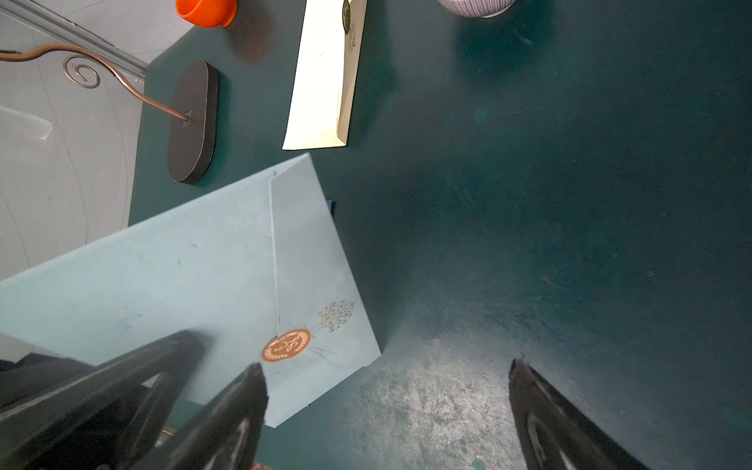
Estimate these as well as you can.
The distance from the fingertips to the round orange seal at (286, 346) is 0.101 metres.
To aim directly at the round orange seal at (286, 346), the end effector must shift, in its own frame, down.
